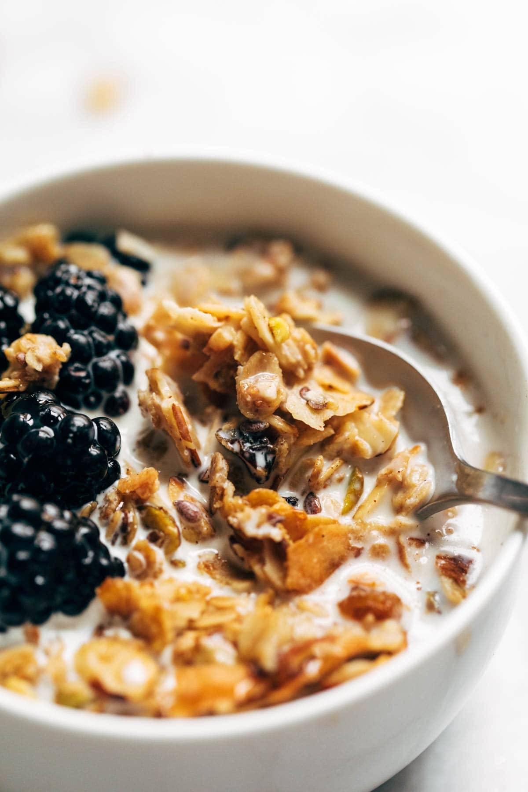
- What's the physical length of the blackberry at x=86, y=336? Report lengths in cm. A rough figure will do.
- 3 cm
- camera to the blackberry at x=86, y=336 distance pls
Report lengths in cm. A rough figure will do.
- 21 cm
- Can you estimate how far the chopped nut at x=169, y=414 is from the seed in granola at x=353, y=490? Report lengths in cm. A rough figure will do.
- 3 cm
